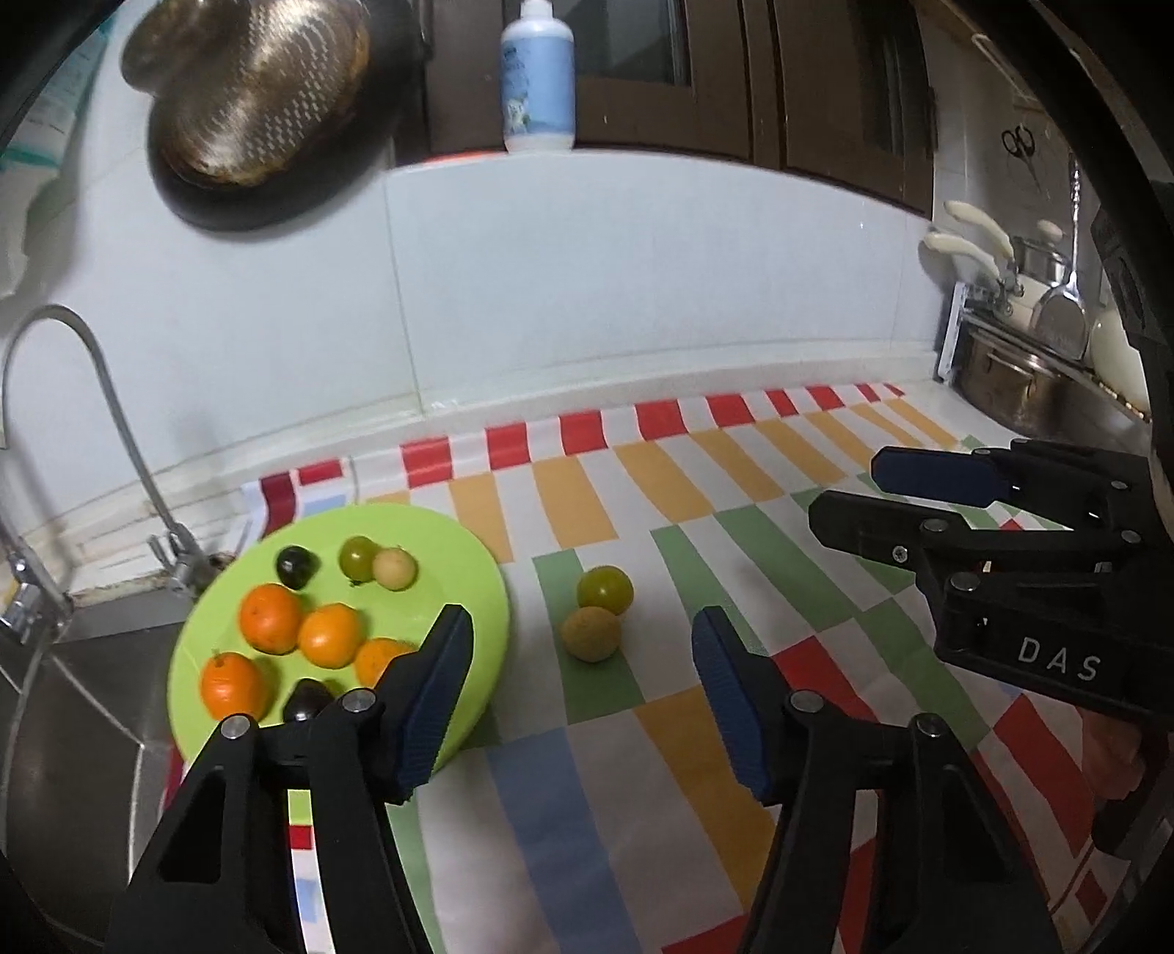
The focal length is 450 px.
Q: Quick check: the tan-yellow round fruit at (588, 634) wider than 5 centimetres?
A: Nope.
Q: If you measured straight from the lime-green plate at (458, 571) to the green fruit at (605, 588) with a ruler, what would you get (centimetres)? Round it. Spell it out.
A: Eight centimetres.
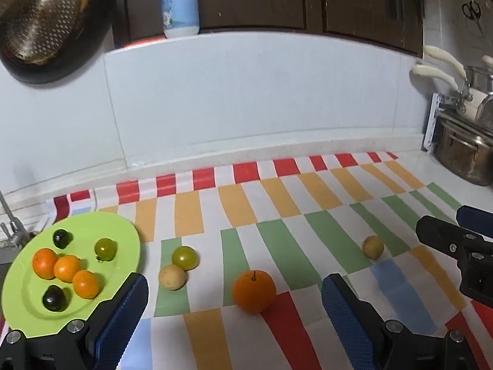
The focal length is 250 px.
Q: If you measured straight from the orange at (44, 260) to the tan round fruit at (171, 278) with a ruler, what would you get (centimetres)? Round it. Spell it out.
A: Seventeen centimetres.
